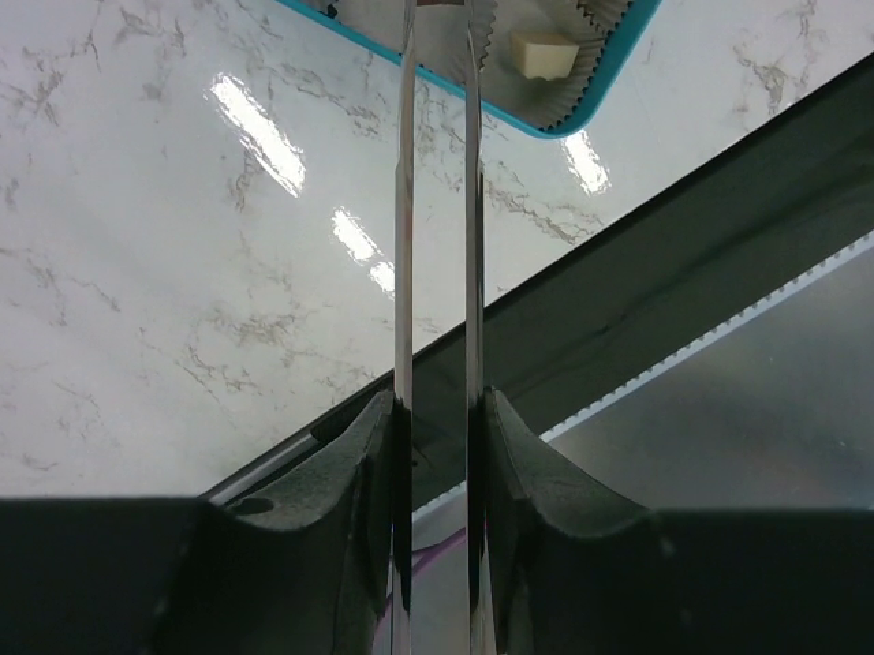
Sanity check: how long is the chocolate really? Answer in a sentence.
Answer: A ruler laid along the chocolate would read about 3.1 cm.
